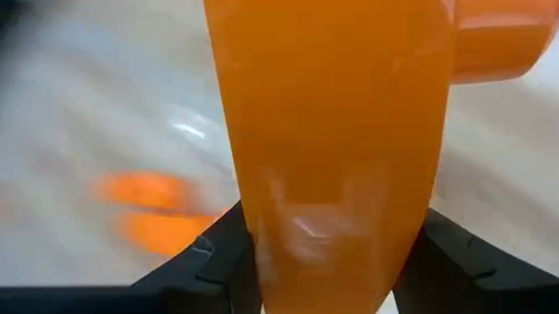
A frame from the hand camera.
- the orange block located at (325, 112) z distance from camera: 6.5 cm
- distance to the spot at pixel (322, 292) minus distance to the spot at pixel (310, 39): 2.8 cm
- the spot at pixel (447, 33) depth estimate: 6.0 cm
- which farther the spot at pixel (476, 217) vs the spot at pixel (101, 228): the spot at pixel (101, 228)
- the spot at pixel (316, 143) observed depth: 6.8 cm
